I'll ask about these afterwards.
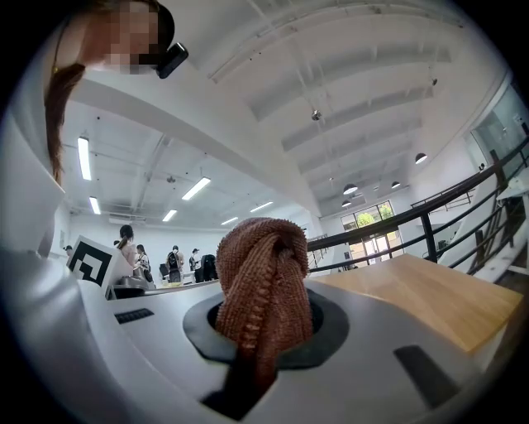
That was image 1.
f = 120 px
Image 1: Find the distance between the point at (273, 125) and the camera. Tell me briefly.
It's about 2.77 meters away.

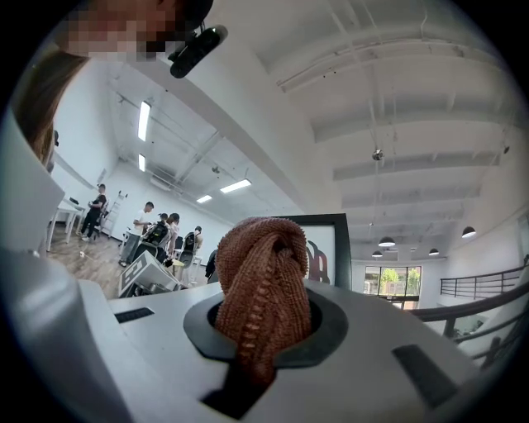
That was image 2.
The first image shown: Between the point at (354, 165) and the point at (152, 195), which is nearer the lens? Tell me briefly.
It's the point at (152, 195).

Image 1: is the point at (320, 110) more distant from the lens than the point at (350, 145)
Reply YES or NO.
NO

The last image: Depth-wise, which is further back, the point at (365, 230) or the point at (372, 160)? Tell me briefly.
That's the point at (365, 230).

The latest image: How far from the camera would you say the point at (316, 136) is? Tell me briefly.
It's roughly 2.32 meters from the lens.

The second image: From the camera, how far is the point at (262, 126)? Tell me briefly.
About 1.14 meters.

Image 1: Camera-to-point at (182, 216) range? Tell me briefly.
Estimated at 5.80 meters.

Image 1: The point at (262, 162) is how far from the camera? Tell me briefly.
About 2.01 meters.

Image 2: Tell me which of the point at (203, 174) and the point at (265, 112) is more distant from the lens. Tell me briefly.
The point at (203, 174) is more distant.

